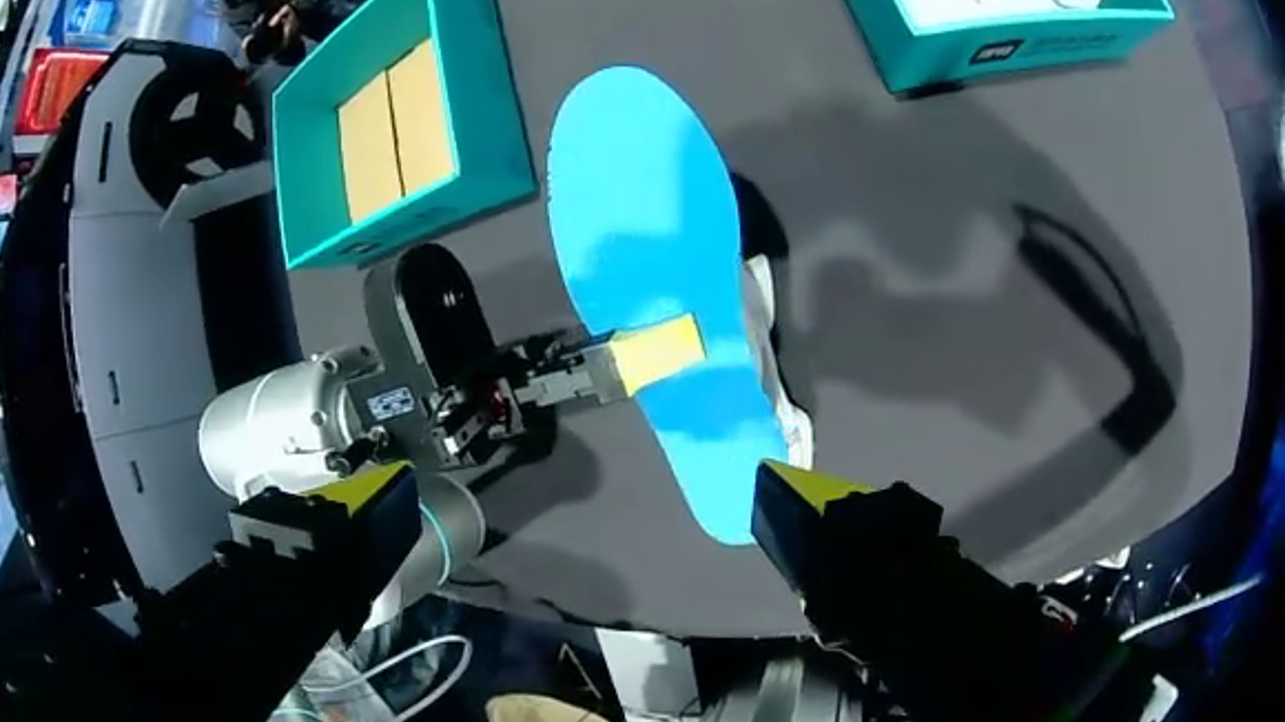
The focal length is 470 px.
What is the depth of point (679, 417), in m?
0.22
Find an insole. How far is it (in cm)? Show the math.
Position in the image: (643, 211)
Edges: (585, 327), (741, 292)
Size in the image = √((741 - 585)² + (327 - 292)²) = 160 px
Actual size ≈ 7.3 cm
Distance from the camera = focal length × actual size / size in the image = 470 × 7.3 / 160 = 21.4 cm
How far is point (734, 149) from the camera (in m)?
0.44
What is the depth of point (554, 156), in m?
0.22
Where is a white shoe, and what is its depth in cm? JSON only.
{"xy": [800, 446], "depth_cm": 41.1}
